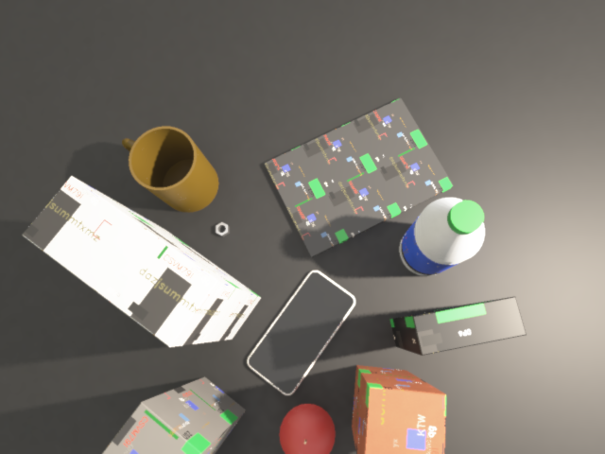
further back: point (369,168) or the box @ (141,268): Point (369,168).
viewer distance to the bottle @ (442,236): 41.8 centimeters.
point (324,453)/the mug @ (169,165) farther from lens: The mug @ (169,165).
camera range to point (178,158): 60.8 centimeters.
